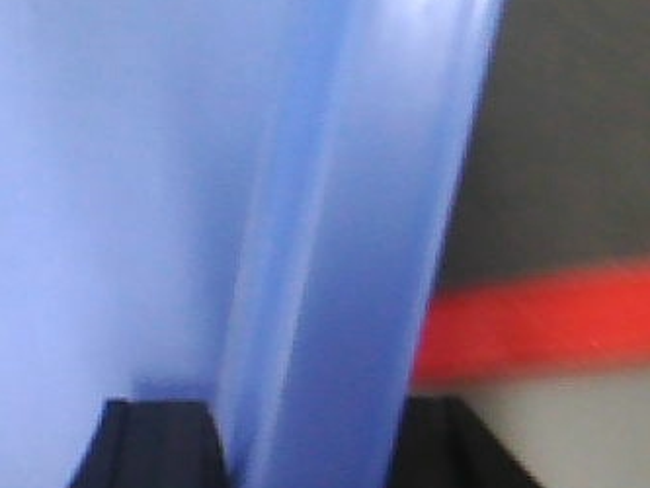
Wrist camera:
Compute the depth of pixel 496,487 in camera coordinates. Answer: 9 cm
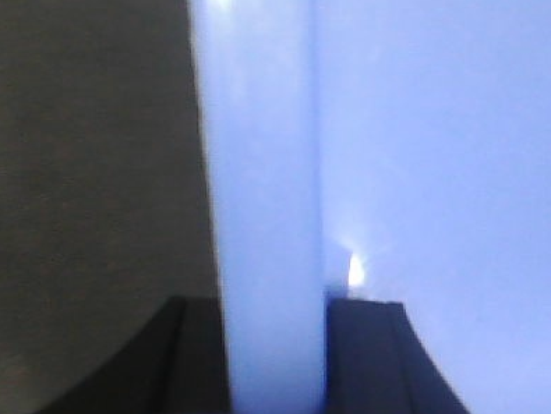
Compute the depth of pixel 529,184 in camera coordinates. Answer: 16 cm
